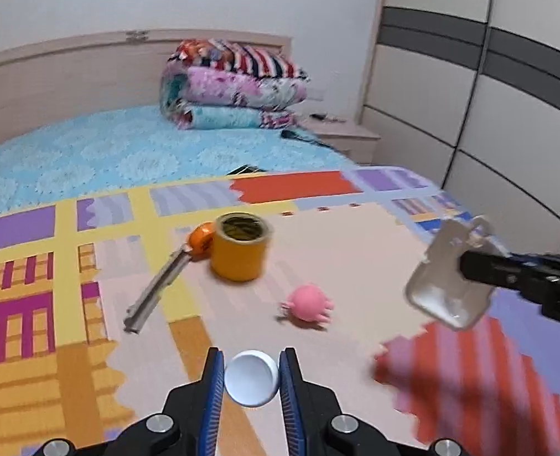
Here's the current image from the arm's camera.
- What's the camera's distance to the spot at (x=285, y=273)?
A. 44.1 cm B. 63.8 cm C. 30.5 cm
- C.
- I need to know if the spot at (x=164, y=166) is closer than 50 cm to the camera.
A. Yes B. No
- B.
- Now find how far the spot at (x=11, y=93) is from the spot at (x=215, y=37).
A. 65.9 cm B. 38.2 cm C. 113.6 cm
- C.
- For the spot at (x=11, y=93) and the spot at (x=342, y=114), which is farther from the camera?
A. the spot at (x=342, y=114) B. the spot at (x=11, y=93)
- A.
- Find the depth of the spot at (x=80, y=153).
A. 175.8 cm B. 114.2 cm C. 74.2 cm
- B.
- Which is closer to where the photo was taken from, the spot at (x=436, y=317) or the spot at (x=215, y=37)?
A. the spot at (x=215, y=37) B. the spot at (x=436, y=317)
- B.
